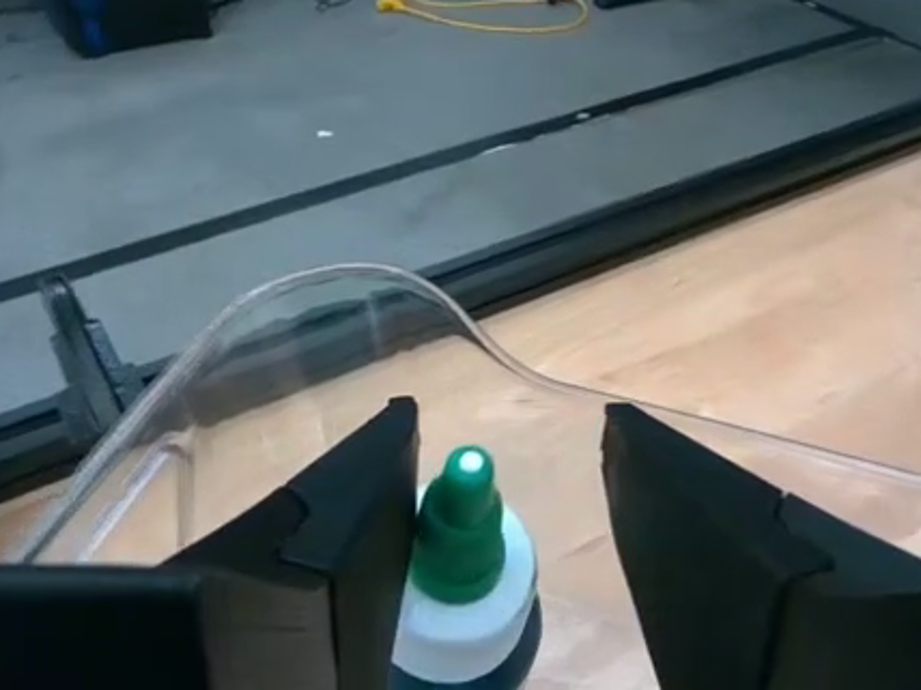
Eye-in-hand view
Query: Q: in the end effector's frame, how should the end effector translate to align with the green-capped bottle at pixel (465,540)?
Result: left: 7 mm, down: 9 mm
